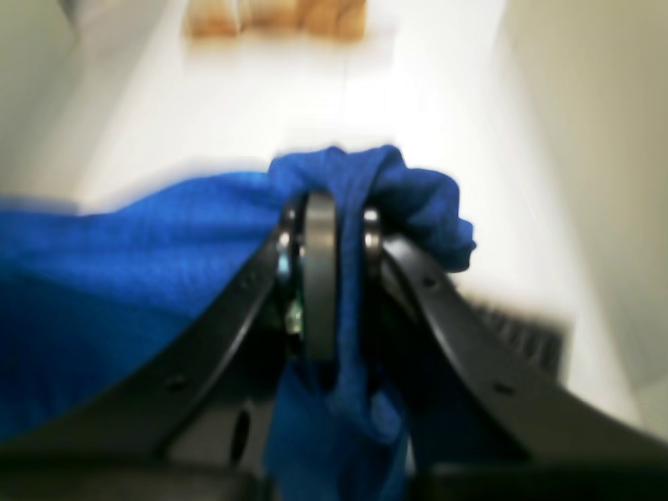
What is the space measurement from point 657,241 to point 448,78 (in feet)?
1.560

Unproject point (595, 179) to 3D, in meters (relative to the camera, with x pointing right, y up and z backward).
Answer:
(0.340, 0.093, -0.490)

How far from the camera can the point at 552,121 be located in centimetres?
58.2

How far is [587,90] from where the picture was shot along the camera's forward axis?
1.632 feet

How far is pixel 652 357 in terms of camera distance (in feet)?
1.340

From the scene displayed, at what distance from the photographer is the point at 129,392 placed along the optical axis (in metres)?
0.056

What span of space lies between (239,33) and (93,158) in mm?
400

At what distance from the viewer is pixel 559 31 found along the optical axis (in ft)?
1.811

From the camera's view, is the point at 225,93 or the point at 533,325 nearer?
the point at 533,325

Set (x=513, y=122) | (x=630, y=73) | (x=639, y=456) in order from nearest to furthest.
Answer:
(x=639, y=456), (x=630, y=73), (x=513, y=122)

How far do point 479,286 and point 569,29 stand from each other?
15.15 inches

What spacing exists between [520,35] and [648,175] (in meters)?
0.401

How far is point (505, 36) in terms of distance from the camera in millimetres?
742

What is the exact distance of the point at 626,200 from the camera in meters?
0.437

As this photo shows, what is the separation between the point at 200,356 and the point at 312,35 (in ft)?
2.945

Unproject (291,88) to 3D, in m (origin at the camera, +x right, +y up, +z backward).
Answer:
(-0.083, 0.316, -0.747)

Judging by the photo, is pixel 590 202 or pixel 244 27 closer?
pixel 590 202

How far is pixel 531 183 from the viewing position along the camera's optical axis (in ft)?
1.942

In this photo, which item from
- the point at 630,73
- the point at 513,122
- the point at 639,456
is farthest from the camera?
the point at 513,122

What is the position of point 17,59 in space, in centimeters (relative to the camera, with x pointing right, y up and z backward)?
(-58.2, 35.1, -70.1)

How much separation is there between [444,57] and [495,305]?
532 millimetres

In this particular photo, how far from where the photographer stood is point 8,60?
0.684 m
